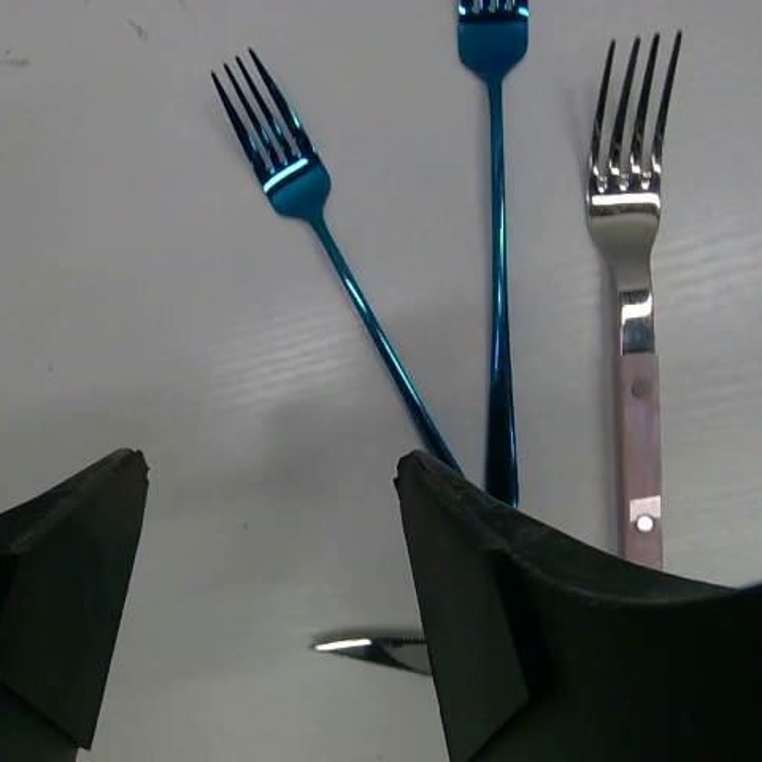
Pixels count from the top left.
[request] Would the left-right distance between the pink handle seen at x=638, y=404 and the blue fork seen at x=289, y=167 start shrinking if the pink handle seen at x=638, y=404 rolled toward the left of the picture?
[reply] Yes.
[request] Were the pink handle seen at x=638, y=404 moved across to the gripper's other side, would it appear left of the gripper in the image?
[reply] Yes.
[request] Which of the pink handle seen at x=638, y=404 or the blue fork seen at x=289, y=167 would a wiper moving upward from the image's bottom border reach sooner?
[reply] The pink handle.
